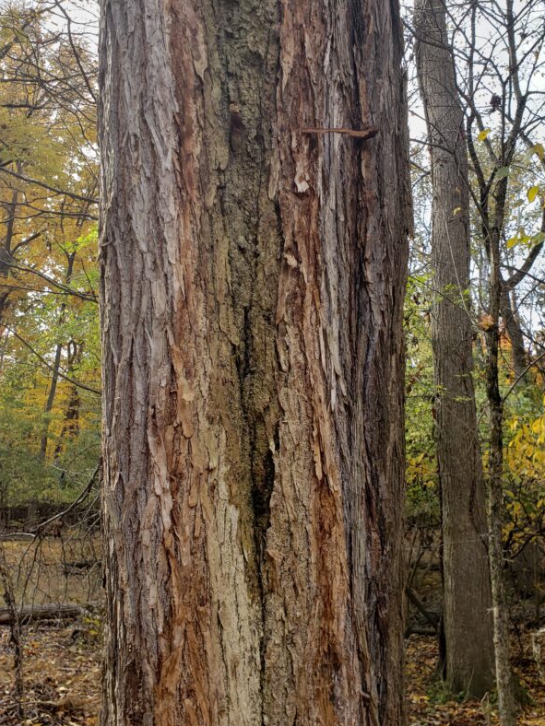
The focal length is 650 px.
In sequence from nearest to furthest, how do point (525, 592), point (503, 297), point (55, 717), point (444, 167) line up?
point (503, 297) < point (55, 717) < point (444, 167) < point (525, 592)

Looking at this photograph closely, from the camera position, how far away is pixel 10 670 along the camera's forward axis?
625 centimetres

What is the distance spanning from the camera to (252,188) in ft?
4.71

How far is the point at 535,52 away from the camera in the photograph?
12.5 feet

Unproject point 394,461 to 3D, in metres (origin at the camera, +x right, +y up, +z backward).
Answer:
(0.30, -0.24, -1.59)

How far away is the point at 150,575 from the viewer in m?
1.33

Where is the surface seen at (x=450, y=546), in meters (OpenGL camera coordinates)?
(1.79, -1.85, -6.56)

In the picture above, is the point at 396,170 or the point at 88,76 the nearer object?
the point at 396,170

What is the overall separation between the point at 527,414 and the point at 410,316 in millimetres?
1746

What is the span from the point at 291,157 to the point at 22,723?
5.24m

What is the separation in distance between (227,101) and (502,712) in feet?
11.3

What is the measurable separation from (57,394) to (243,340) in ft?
69.2

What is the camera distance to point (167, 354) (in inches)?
54.1

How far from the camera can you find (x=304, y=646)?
4.27ft

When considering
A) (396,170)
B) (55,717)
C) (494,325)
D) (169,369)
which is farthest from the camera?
(55,717)

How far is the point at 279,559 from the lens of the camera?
1.32 metres

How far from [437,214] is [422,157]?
99 cm

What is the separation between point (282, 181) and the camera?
142 centimetres

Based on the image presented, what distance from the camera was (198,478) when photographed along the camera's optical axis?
134 centimetres

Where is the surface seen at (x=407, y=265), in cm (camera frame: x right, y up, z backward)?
(35, 25, -170)

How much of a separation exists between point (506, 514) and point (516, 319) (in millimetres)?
2621

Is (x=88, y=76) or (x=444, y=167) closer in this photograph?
(x=88, y=76)

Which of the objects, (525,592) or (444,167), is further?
(525,592)
